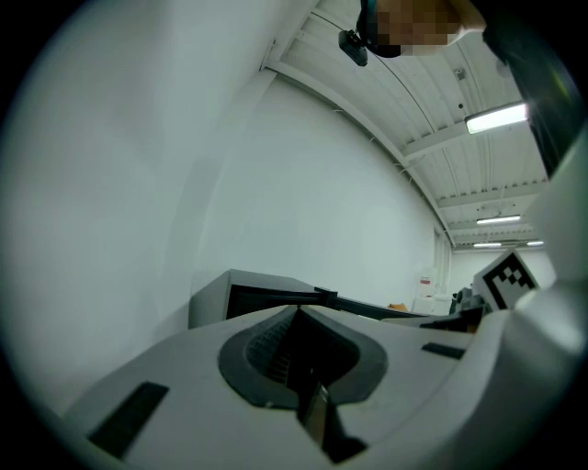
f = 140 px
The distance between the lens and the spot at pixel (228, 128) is 0.691 metres.
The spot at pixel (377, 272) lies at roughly 1.259 metres from the camera.
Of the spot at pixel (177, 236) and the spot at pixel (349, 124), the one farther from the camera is the spot at pixel (349, 124).
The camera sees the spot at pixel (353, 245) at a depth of 1.114 metres.
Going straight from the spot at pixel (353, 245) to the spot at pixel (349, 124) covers 1.379 metres.
